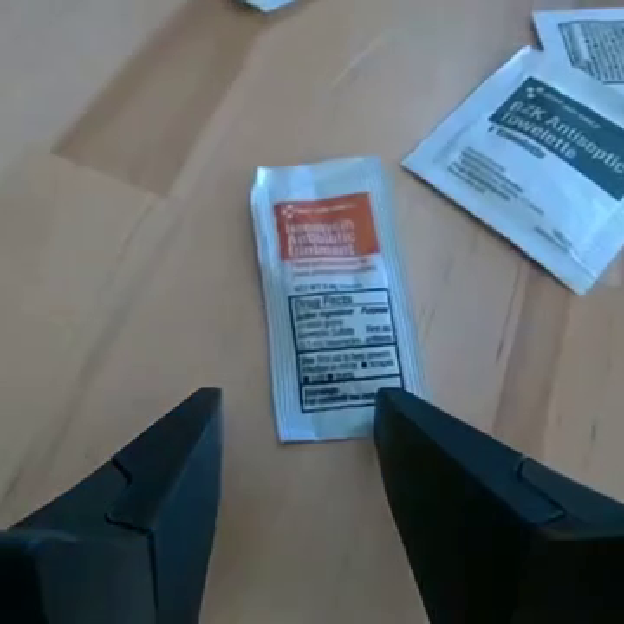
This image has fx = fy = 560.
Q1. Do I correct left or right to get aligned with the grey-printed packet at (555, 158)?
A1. right

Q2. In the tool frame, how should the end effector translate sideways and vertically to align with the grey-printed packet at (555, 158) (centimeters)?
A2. right: 6 centimeters / up: 4 centimeters

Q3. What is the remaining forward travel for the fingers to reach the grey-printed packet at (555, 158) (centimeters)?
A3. 4 centimeters

